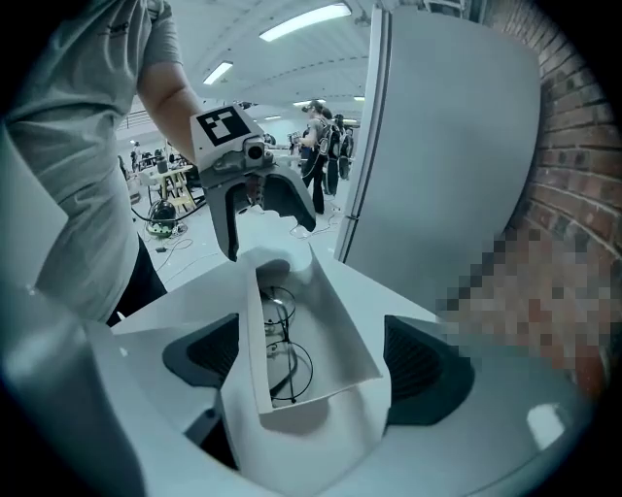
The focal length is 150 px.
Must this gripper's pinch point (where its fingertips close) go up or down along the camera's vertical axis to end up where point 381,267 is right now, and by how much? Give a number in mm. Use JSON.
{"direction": "down", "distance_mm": 42}

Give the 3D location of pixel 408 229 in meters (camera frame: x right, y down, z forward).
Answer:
(0.351, -0.056, 0.457)

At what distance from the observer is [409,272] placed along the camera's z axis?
52.2cm

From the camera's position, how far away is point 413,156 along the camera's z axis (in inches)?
13.61

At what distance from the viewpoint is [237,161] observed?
156mm

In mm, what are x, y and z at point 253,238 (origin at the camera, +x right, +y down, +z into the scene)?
(-650, -84, 1640)

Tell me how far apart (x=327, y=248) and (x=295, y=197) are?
1417 millimetres

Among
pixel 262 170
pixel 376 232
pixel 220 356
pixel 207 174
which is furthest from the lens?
pixel 376 232

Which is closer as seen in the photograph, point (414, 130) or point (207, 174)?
point (207, 174)

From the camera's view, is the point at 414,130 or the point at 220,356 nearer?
the point at 220,356

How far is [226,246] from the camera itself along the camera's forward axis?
0.542ft

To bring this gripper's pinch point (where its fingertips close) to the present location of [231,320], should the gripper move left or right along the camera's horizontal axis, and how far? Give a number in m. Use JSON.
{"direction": "left", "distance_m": 0.037}

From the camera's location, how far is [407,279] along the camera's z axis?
0.538 meters

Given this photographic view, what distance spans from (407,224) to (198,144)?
57.5cm

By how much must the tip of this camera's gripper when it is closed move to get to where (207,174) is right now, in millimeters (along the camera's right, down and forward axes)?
(-119, -142, 43)

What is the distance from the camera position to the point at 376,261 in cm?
59.3

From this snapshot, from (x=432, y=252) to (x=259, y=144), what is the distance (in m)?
0.597

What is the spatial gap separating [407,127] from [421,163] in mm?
116

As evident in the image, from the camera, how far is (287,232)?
1779mm

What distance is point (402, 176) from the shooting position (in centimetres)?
39.3

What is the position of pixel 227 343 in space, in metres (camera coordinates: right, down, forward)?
(-0.045, 0.054, 0.066)

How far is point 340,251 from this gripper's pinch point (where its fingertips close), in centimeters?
59.2

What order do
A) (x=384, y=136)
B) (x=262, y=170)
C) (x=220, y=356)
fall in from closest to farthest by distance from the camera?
1. (x=220, y=356)
2. (x=262, y=170)
3. (x=384, y=136)

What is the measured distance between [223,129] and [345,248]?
605mm

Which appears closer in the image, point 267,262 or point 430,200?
point 267,262

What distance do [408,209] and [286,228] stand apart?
155.2 centimetres

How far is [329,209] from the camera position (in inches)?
96.38
